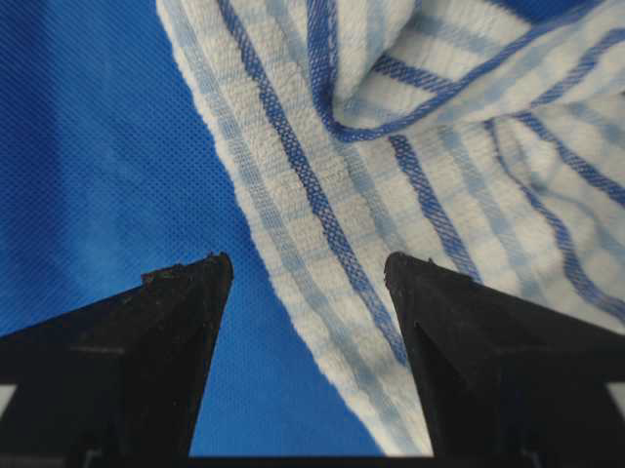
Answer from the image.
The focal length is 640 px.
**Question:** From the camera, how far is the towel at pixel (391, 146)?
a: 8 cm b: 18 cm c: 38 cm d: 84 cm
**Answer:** b

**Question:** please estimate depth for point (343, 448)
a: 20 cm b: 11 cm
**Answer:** a

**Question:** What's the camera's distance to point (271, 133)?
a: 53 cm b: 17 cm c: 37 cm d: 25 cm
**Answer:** b

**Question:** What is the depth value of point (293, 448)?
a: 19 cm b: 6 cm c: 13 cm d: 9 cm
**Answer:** a

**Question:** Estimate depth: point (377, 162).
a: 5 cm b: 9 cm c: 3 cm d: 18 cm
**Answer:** d

